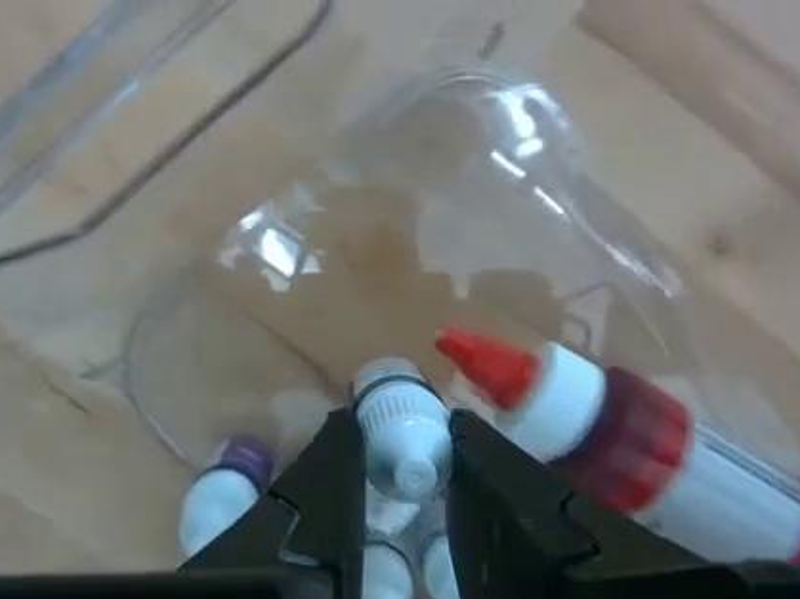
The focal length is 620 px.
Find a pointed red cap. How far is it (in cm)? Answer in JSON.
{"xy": [497, 365], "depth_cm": 15.5}
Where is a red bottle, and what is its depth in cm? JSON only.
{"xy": [585, 418], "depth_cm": 14.8}
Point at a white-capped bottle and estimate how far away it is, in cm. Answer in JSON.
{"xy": [226, 493], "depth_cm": 15.0}
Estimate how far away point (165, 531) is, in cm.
18.9
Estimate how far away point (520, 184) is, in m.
0.172
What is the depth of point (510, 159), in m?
0.171
